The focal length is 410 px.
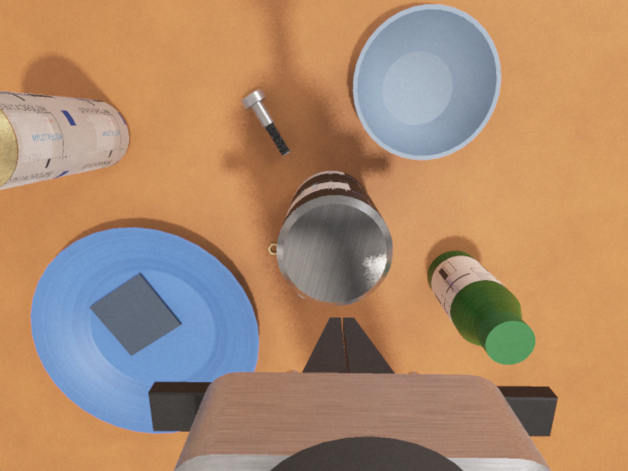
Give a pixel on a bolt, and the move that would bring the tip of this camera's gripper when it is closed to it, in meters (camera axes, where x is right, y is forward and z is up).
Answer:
(264, 118), offset (-0.049, 0.144, 0.126)

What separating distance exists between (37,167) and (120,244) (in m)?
0.122

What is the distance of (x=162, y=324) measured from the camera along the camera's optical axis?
1.217ft

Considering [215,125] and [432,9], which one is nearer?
[432,9]

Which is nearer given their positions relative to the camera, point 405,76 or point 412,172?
point 405,76

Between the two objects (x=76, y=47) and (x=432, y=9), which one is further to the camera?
(x=76, y=47)

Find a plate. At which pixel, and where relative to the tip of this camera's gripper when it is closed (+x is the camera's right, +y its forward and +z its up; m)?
(173, 357), offset (-0.143, 0.213, -0.077)

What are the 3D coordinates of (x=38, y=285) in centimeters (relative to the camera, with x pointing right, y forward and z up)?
(-23.4, 35.0, -4.3)

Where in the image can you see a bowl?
(426, 82)

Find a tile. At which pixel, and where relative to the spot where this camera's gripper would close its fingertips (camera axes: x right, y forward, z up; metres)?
(135, 314), offset (-0.171, 0.198, -0.034)

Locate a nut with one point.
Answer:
(269, 249)

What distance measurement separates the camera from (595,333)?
373 millimetres

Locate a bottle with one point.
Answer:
(481, 307)

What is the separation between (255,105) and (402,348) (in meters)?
0.248

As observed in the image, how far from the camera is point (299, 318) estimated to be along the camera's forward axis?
14.77 inches

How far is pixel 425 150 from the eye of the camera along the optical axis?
0.308 metres

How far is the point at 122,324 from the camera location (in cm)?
37.2

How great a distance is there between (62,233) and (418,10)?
335 millimetres

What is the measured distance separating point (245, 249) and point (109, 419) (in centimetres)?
20.9

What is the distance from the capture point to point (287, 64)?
0.318m

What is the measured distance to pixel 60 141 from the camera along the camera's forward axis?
244 millimetres

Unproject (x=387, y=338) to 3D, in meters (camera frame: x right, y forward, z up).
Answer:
(0.068, 0.379, -0.095)

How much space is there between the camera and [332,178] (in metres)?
0.291
